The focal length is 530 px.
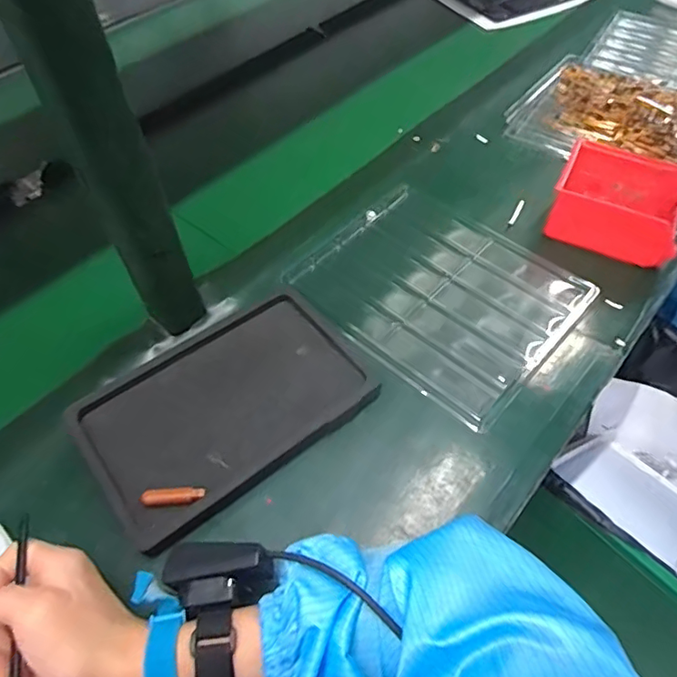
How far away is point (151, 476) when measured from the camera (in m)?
0.44

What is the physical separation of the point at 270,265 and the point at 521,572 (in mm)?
393

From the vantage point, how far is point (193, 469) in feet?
1.45

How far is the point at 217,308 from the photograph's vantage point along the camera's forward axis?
54.9 centimetres

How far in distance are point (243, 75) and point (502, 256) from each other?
54.1cm

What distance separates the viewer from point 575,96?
76.2cm

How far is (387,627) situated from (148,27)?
1.10 m

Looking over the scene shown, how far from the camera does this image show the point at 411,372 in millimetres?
519

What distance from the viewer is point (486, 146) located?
72.2 cm

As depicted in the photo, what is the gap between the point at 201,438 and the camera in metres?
0.46

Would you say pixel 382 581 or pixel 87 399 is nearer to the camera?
pixel 382 581

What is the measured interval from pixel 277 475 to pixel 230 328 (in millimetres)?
160

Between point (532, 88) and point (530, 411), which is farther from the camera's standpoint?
point (532, 88)

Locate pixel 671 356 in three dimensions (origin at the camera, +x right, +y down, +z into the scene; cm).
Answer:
(45.1, 2.4, 71.4)

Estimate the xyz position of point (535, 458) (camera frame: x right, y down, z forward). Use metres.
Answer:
(0.171, 0.104, 0.458)

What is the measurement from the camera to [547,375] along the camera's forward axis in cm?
50.9

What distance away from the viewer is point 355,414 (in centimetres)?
47.7

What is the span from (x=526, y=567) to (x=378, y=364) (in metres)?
0.23

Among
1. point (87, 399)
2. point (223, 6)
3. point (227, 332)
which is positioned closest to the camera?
point (87, 399)

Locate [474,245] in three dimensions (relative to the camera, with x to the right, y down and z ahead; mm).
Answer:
(159, -109, 614)

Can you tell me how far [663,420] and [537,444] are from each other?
0.49m

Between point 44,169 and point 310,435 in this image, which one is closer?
point 310,435

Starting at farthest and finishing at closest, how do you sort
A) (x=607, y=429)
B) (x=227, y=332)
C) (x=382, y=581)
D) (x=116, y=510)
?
(x=607, y=429), (x=227, y=332), (x=116, y=510), (x=382, y=581)
